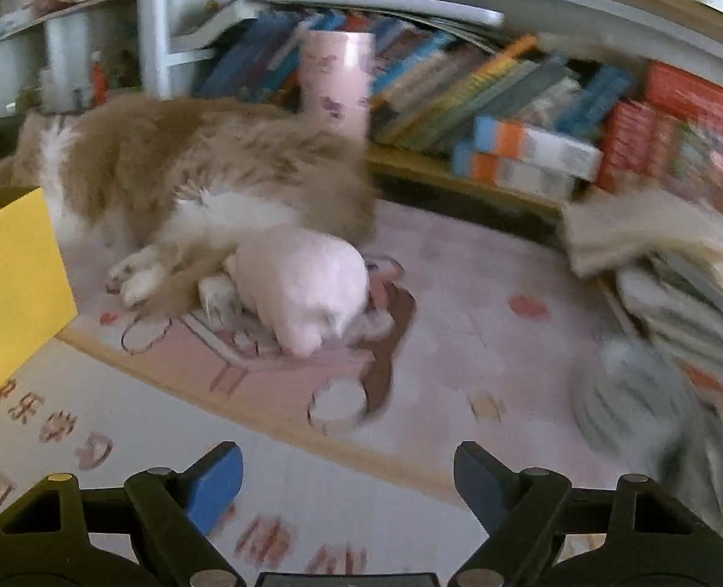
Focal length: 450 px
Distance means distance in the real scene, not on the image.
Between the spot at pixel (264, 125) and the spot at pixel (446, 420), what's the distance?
31.7 cm
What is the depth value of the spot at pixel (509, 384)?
30.8 cm
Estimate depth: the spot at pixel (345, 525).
21.3 cm
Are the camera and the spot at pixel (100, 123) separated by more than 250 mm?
yes
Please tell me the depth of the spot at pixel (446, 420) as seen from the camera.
27.8 cm
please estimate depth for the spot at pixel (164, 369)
29.3 cm
